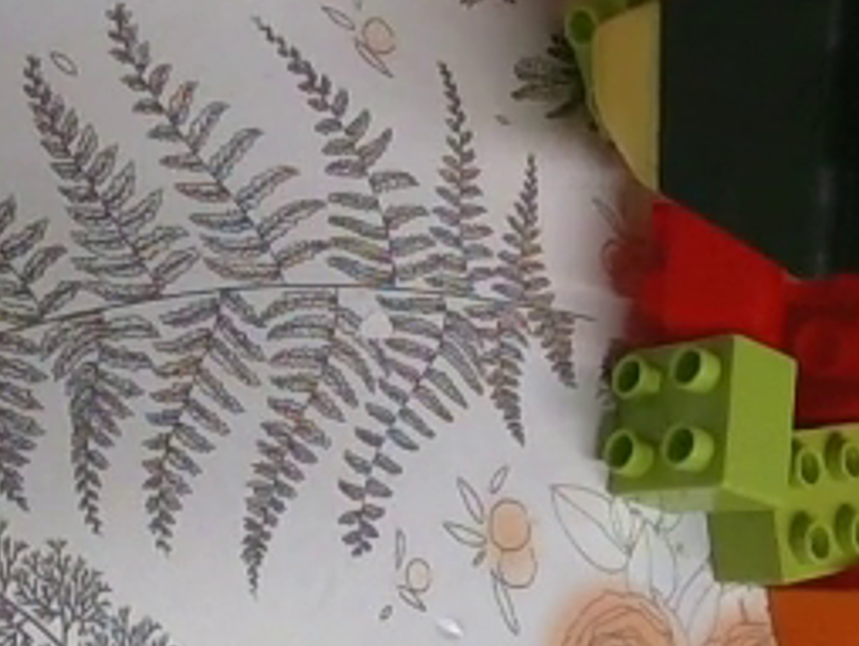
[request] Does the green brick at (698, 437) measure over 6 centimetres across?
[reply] Nope.
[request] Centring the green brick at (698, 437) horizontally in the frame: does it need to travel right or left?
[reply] Left.
